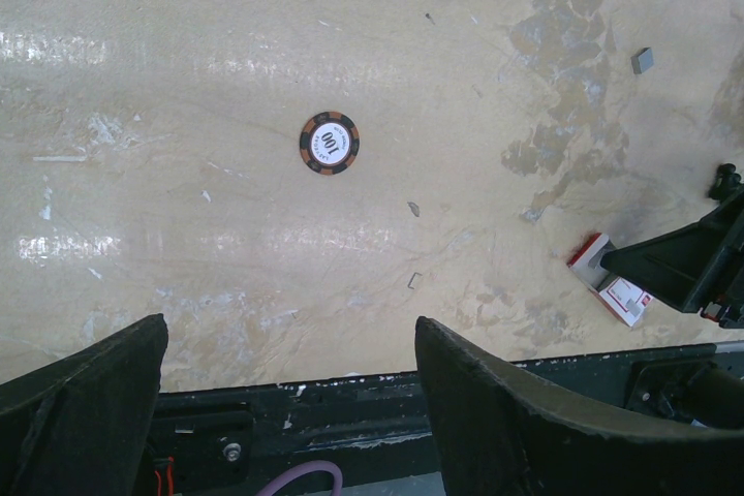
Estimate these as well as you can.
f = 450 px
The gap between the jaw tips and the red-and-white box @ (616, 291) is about 39 centimeters.
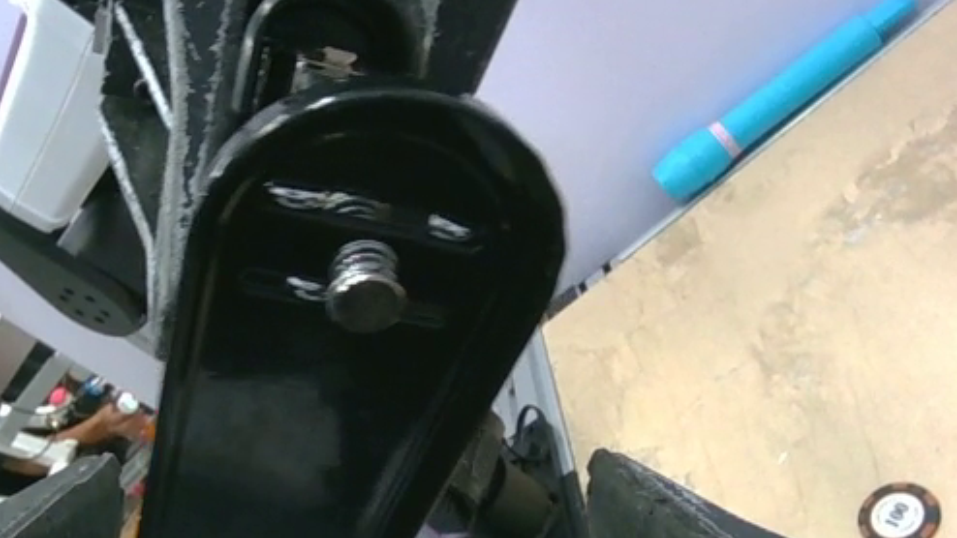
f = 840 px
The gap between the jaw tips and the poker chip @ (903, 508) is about 42 centimeters.
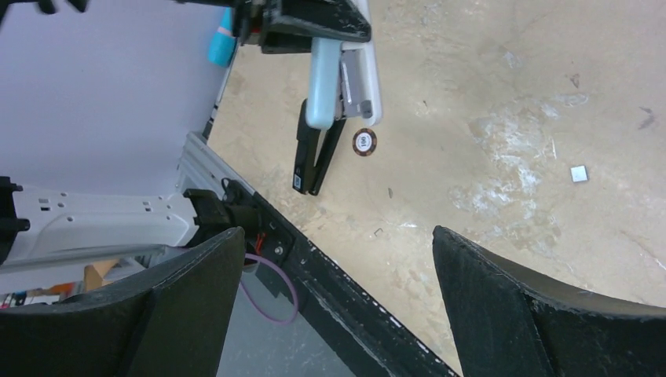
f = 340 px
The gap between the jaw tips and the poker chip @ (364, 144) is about 35 centimeters.
